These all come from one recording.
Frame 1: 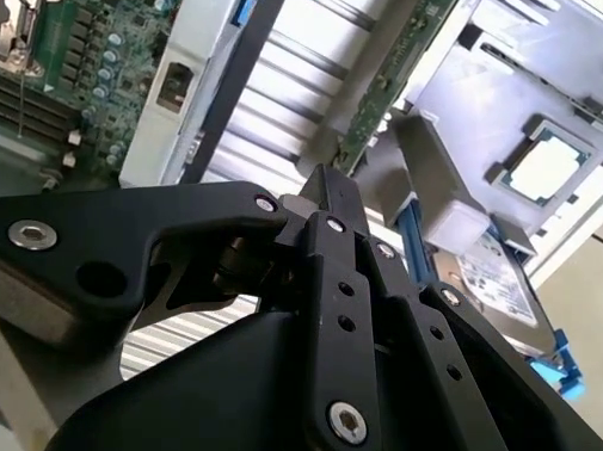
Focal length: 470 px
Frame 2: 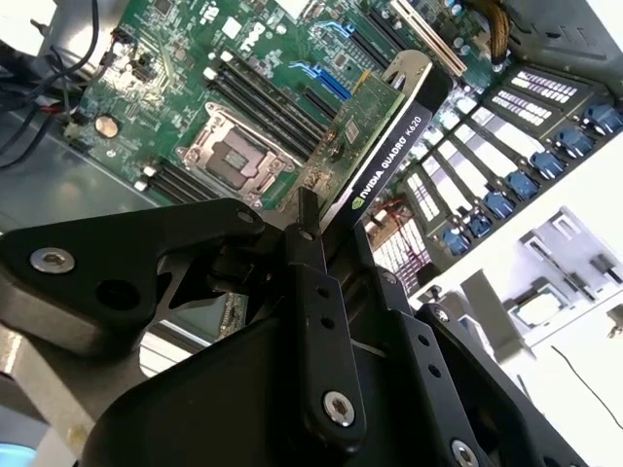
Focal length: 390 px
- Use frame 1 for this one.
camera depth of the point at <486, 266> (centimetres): 34.1
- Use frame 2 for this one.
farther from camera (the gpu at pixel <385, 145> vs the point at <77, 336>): gpu at pixel <385, 145>
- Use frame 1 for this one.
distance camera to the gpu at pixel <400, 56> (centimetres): 28.9
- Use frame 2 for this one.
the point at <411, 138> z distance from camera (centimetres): 12.3
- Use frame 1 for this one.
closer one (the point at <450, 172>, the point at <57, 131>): point at <450, 172>
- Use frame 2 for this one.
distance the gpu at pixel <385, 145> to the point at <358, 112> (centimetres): 2.8
